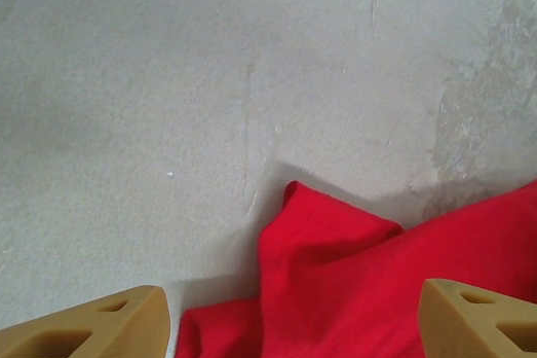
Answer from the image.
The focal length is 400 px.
Are my finger tips less than 20 centimetres off from the shirt at <393, 299>?
1: No 2: Yes
2

